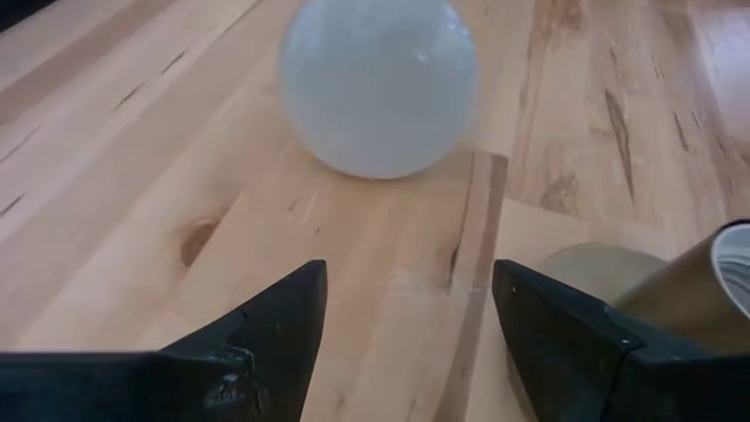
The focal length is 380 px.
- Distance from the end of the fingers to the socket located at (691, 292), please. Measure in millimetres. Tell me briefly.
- 77 millimetres in a straight line.
